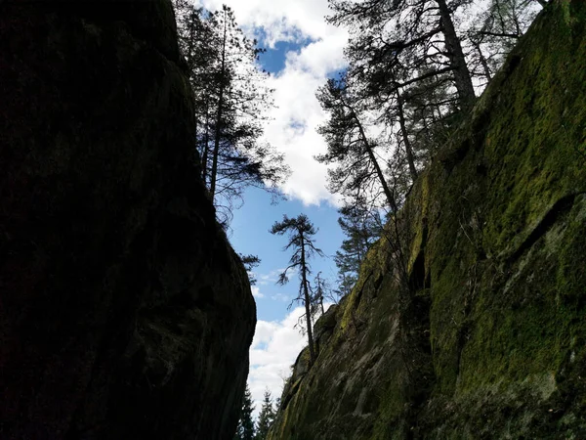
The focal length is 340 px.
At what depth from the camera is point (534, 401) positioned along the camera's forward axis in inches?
108

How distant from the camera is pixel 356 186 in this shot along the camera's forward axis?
660 inches

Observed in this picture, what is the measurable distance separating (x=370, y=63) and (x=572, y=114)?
339 inches

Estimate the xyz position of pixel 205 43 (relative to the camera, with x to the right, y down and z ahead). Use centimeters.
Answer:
(-359, -724, 1401)

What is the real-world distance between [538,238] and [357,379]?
19.4 feet

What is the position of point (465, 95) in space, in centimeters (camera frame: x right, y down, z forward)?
(481, -348, 952)

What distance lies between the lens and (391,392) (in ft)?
20.3

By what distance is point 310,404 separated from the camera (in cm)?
1116

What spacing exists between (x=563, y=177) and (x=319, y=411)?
9129mm

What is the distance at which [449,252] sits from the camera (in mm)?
5742

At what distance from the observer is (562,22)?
3.90 m

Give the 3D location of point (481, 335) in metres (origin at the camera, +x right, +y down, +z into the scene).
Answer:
(2.21, 1.36, 4.01)

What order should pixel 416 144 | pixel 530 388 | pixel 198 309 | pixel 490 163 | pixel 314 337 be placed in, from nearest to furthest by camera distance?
pixel 530 388 < pixel 490 163 < pixel 198 309 < pixel 416 144 < pixel 314 337

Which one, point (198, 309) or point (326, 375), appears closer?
point (198, 309)

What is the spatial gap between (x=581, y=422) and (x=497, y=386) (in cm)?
107

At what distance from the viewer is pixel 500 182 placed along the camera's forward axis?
464cm

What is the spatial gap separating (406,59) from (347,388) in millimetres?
9940

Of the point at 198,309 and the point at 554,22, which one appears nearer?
the point at 554,22

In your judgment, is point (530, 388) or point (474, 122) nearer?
point (530, 388)

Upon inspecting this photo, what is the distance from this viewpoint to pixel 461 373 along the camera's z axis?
4.19 m

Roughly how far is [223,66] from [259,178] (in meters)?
5.21

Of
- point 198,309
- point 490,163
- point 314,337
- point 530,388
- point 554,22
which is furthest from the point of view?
point 314,337

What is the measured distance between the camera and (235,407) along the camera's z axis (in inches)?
439
